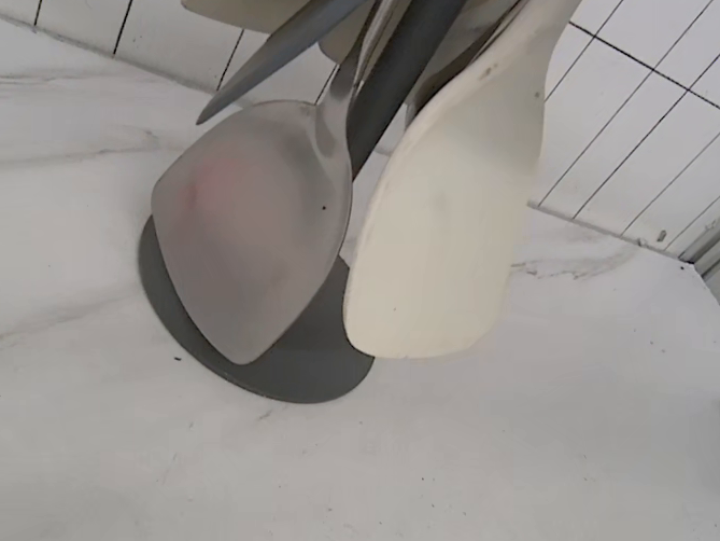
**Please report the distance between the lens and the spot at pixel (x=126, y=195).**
I'd estimate 38.2cm.

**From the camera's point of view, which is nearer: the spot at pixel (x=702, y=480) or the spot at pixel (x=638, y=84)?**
It's the spot at pixel (x=702, y=480).

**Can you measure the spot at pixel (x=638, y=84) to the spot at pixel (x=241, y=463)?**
It comes to 51.4cm.

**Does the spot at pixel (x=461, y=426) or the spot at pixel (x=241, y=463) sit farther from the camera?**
The spot at pixel (x=461, y=426) sits farther back.

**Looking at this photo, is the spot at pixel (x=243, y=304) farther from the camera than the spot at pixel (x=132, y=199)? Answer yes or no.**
no

